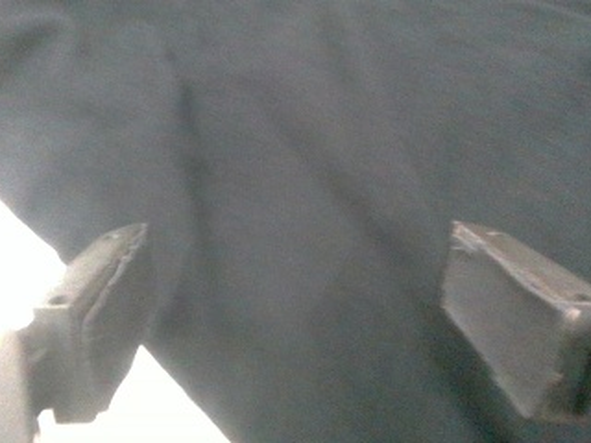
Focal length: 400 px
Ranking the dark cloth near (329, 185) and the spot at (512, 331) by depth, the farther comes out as the dark cloth near (329, 185).
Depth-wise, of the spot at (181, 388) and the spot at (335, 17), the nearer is the spot at (181, 388).
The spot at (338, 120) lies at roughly nineteen centimetres from the camera.
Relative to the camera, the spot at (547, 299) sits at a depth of seven centimetres.
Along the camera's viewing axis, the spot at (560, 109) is twenty-one centimetres out.
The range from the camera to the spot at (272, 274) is sixteen centimetres.
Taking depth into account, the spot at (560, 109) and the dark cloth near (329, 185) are twelve centimetres apart.
